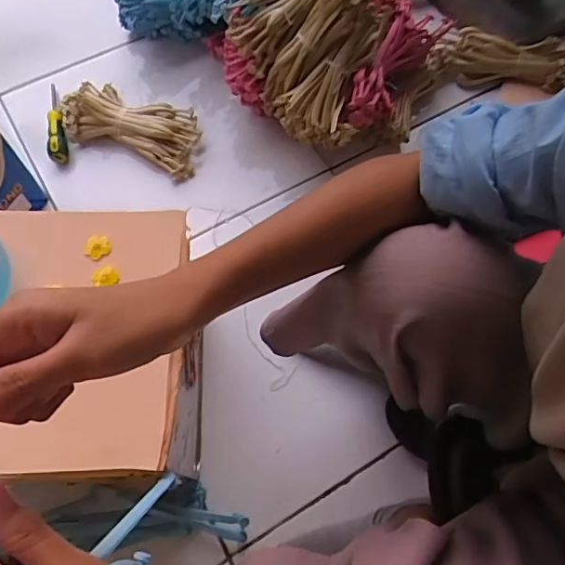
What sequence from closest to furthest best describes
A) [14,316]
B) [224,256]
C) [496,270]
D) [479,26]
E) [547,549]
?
[14,316]
[224,256]
[496,270]
[547,549]
[479,26]

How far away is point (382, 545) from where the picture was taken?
34.2 cm

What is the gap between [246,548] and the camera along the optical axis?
61.0 centimetres

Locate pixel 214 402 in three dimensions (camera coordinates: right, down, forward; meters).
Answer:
(-0.087, 0.153, 0.666)

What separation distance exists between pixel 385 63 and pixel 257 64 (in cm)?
18.3

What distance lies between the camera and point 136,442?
1.384 ft

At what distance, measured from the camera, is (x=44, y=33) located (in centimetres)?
141.3

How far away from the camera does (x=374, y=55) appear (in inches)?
28.46

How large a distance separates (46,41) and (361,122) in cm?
110.4

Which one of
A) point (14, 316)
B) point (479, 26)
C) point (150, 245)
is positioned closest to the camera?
point (14, 316)

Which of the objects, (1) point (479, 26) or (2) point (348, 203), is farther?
(1) point (479, 26)

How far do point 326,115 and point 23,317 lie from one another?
57.5 cm

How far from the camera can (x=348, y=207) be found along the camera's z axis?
0.324 metres

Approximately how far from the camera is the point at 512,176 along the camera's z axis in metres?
0.294

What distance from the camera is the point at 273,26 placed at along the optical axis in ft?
2.330

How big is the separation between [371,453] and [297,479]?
0.322ft

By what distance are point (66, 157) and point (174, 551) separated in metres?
0.571

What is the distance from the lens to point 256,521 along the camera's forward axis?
0.617 metres

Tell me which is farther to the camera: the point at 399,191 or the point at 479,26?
the point at 479,26

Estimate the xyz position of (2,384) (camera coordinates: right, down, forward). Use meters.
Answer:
(-0.108, 0.039, 0.203)

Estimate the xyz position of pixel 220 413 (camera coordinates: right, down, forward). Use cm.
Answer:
(-7.9, 16.8, 66.6)

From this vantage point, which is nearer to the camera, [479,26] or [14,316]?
[14,316]

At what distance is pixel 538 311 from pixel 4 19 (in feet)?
4.984
